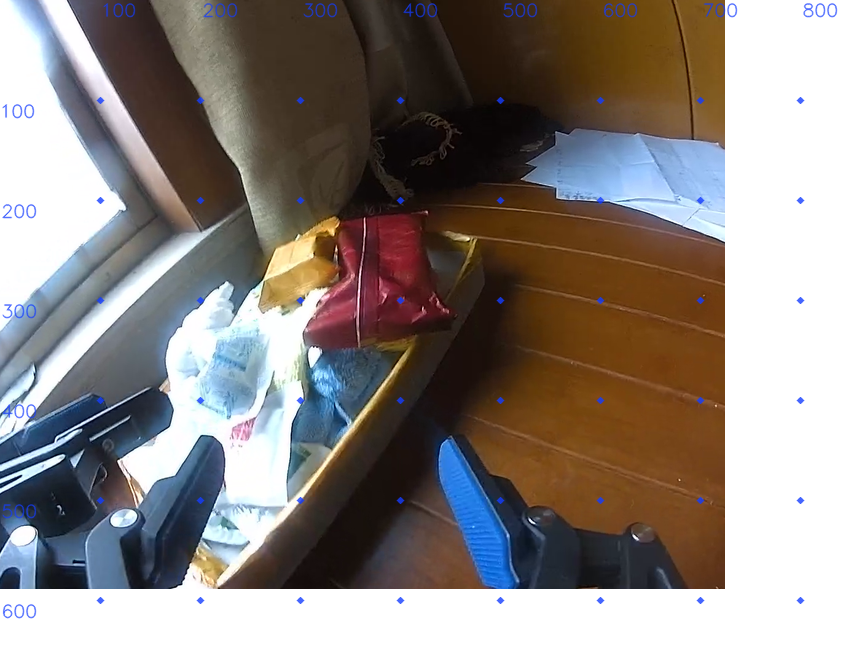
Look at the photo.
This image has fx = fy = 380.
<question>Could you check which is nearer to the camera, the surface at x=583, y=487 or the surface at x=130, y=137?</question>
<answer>The surface at x=583, y=487</answer>
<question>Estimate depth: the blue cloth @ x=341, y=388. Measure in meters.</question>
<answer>Approx. 0.218 metres</answer>
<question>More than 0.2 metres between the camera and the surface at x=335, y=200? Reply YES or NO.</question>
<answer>YES</answer>
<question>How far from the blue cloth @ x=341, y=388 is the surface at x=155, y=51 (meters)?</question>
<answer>Approx. 0.388 metres</answer>
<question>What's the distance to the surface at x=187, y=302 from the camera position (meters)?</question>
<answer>Approx. 0.377 metres</answer>
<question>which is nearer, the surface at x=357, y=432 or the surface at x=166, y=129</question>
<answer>The surface at x=357, y=432</answer>
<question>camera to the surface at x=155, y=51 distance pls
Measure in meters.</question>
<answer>Approx. 0.297 metres</answer>
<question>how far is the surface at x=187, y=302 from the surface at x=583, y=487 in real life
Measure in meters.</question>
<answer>Approx. 0.389 metres</answer>
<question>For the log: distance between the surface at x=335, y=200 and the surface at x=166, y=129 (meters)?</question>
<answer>Approx. 0.205 metres</answer>
